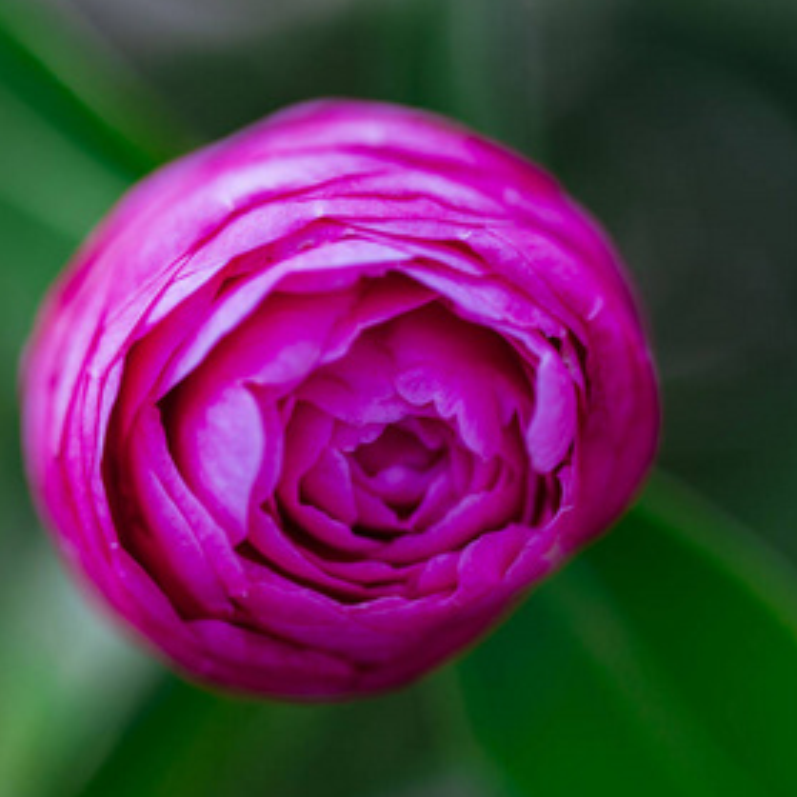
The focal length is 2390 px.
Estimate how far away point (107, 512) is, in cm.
17.9
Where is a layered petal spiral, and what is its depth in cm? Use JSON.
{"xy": [332, 398], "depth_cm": 18.4}
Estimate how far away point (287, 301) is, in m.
0.18
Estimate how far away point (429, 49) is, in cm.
23.5
